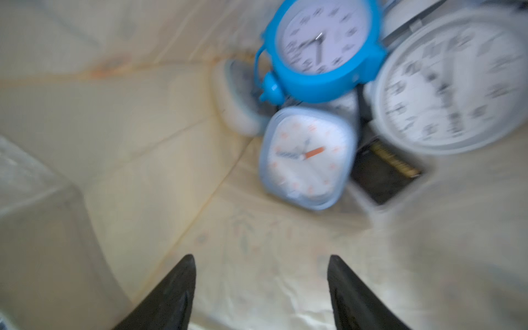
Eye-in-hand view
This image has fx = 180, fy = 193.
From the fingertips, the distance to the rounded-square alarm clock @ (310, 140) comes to 13 cm.
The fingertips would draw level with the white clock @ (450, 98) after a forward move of 9 cm.
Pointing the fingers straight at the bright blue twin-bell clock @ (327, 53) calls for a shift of 6 cm to the right and 10 cm up.
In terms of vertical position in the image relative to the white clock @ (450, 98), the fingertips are further down.
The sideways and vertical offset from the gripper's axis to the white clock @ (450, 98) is 15 cm to the right and 6 cm up.
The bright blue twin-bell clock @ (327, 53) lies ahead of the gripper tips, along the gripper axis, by 14 cm.
